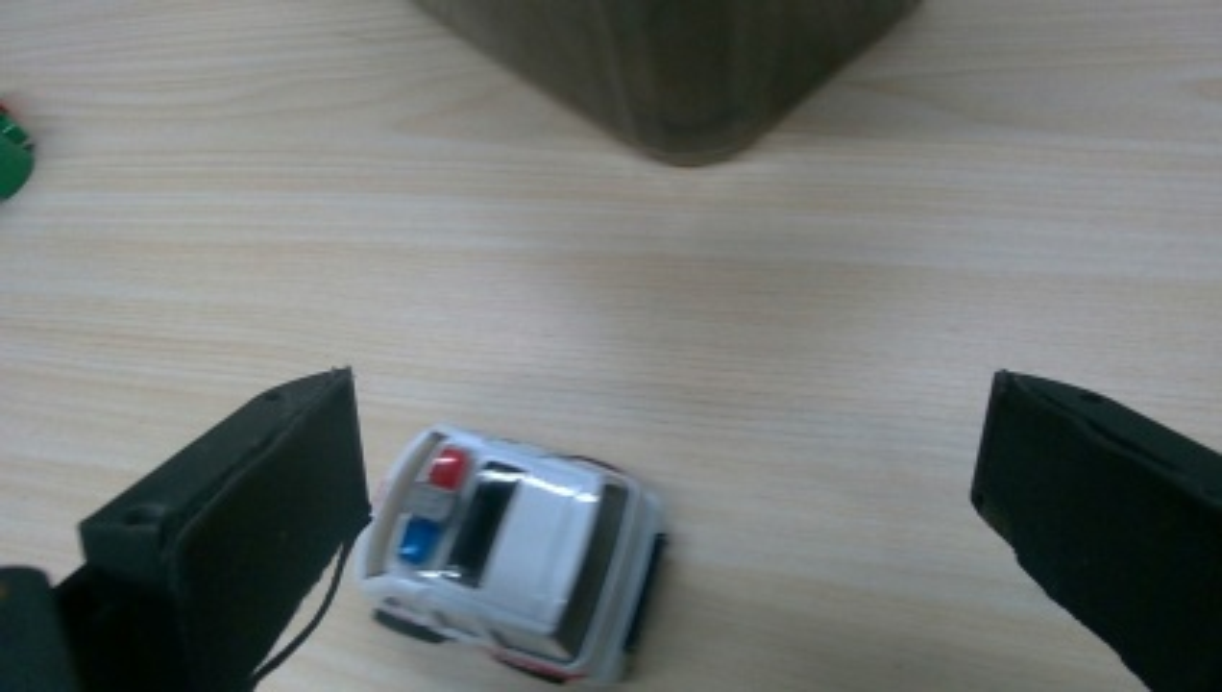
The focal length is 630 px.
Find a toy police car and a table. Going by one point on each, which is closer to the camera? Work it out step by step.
Toy police car: at (514, 555), depth ≈ 10.4 cm
Table: at (805, 289), depth ≈ 16.2 cm
Comparison: 10.4 < 16.2
Closer: toy police car
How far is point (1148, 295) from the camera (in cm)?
14.5
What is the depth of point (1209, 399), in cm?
13.2
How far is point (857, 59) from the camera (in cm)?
20.0
